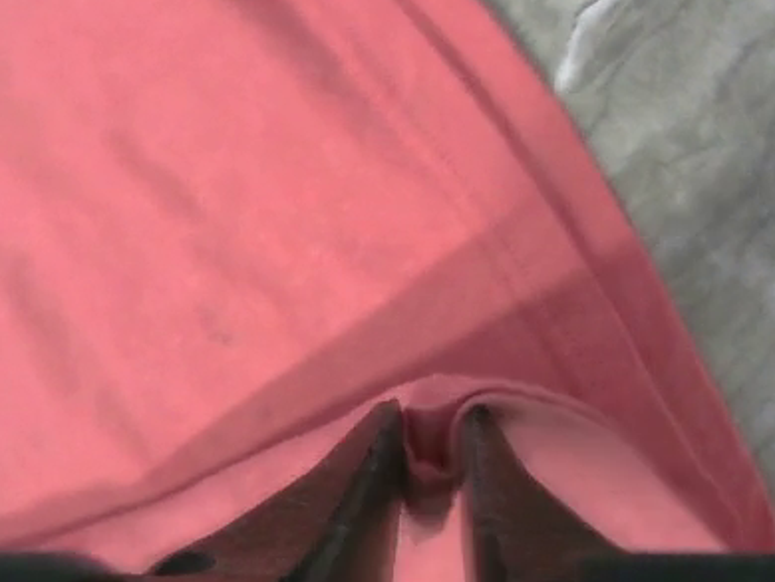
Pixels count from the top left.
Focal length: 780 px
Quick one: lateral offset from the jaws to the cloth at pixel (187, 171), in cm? left 7.0 centimeters
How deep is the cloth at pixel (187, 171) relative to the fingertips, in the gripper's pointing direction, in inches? around 3.5 inches
